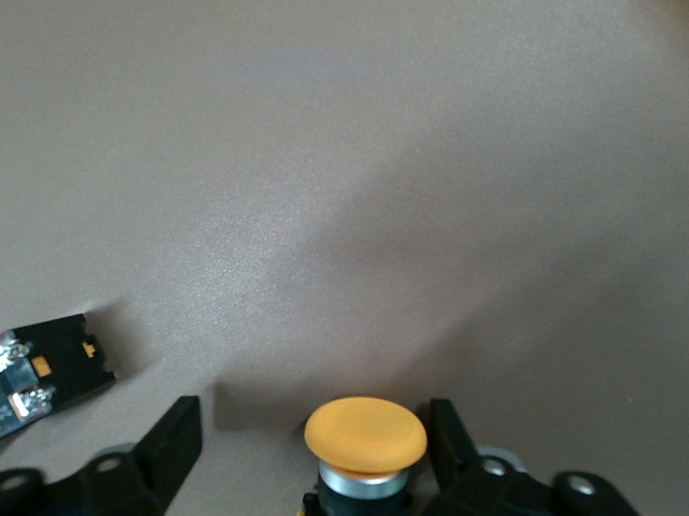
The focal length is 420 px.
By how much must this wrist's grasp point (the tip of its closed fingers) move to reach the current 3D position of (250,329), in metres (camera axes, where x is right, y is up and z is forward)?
(-0.025, 0.034, -0.009)

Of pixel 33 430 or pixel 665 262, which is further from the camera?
pixel 33 430

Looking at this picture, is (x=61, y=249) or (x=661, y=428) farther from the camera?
(x=61, y=249)

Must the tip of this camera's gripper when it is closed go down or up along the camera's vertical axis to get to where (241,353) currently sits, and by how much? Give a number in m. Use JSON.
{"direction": "up", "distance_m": 0.025}

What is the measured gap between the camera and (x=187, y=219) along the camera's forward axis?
0.513 ft

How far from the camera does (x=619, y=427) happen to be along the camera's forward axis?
0.142 m

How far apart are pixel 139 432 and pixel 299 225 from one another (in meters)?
0.101

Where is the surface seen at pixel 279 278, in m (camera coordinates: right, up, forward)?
(-0.025, -0.007, 0.153)

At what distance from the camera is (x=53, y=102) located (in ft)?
0.528

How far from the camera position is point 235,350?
155mm

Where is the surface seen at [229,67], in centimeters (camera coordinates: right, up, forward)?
(-4.4, 7.2, 15.4)

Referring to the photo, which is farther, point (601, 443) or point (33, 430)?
point (33, 430)

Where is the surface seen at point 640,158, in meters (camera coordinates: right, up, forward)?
(0.100, 0.034, 0.140)

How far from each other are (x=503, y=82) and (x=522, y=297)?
75 mm

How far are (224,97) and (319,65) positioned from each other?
3.7 cm

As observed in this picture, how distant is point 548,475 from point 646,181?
10.7 centimetres

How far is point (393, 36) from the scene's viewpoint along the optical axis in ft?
0.485

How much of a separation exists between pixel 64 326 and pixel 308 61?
0.425 ft

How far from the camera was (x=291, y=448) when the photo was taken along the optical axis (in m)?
0.154

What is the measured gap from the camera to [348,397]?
0.152 metres

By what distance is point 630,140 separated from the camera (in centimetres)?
14.0

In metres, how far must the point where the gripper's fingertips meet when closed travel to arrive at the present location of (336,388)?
0.019

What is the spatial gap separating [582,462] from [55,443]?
0.198 meters

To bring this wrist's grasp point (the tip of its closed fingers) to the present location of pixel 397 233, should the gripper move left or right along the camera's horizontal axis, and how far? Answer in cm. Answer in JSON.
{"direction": "right", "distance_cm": 2.9}

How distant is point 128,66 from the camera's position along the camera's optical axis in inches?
6.21
